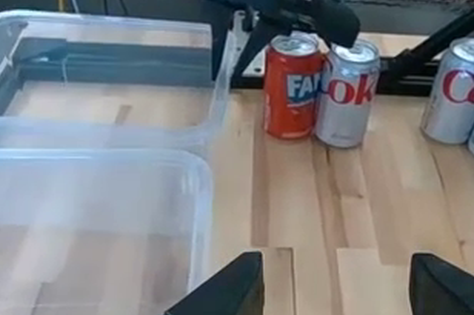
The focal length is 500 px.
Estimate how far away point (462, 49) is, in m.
0.584
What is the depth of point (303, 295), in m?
0.467
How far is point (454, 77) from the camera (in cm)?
58.6
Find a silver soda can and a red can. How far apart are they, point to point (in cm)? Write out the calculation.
Silver soda can: at (348, 82), depth ≈ 55.6 cm
Red can: at (294, 59), depth ≈ 54.5 cm
Gap across the image ≈ 6.4 cm
Depth gap = 55.6 - 54.5 = 1.1 cm
Total distance = √(gap across the image² + depth gap²) = √(6.4² + 1.1²) = 6.5 cm
